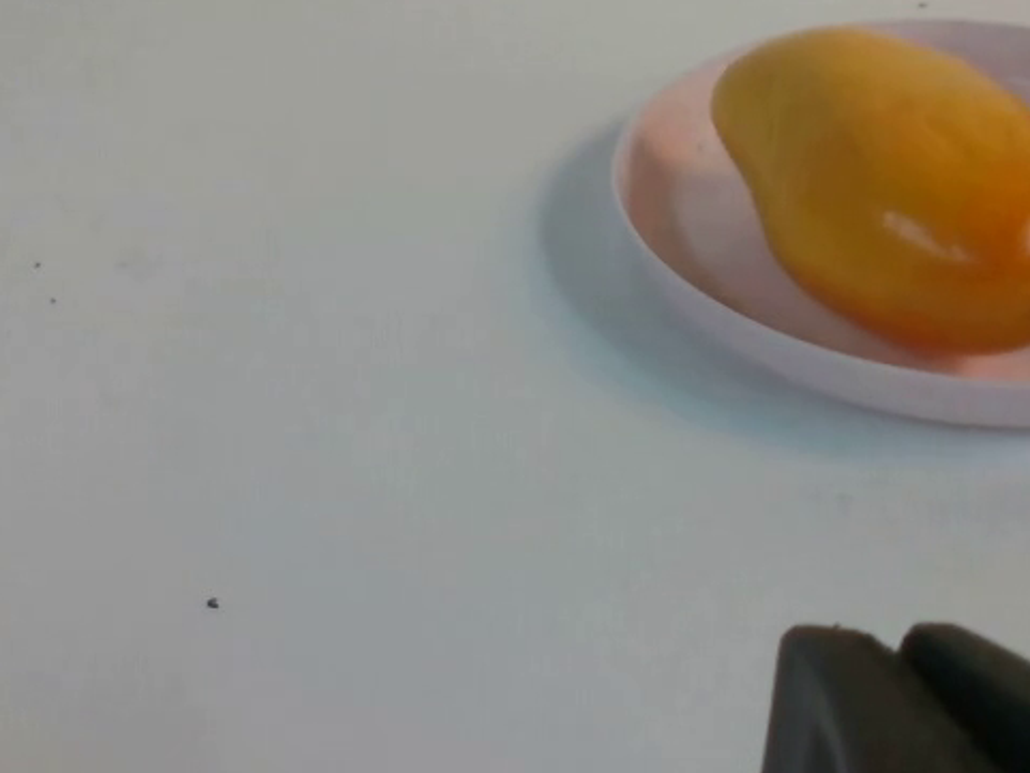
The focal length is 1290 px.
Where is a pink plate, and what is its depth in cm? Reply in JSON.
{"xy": [679, 191], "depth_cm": 40.0}
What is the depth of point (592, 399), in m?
0.34
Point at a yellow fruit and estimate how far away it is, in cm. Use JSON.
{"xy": [913, 191], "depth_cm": 29.4}
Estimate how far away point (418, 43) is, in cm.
50.9
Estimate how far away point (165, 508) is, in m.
0.33
